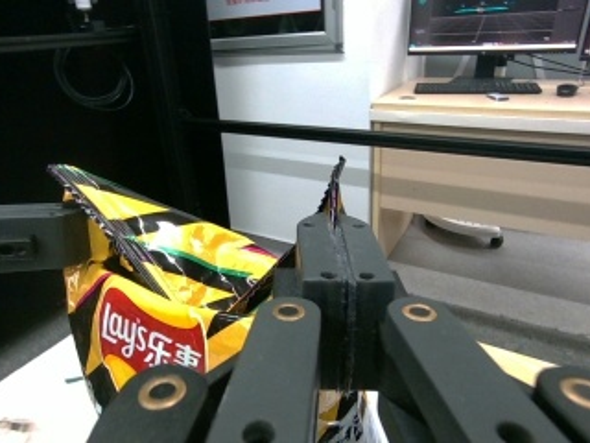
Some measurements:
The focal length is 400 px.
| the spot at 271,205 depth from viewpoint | 1.85 metres. |
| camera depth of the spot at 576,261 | 1.72 metres. |
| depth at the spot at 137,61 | 1.48 metres. |
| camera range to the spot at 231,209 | 1.97 metres. |
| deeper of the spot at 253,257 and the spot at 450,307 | The spot at 450,307. |
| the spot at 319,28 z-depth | 1.46 metres. |
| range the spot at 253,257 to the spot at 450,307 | 1.51 metres. |
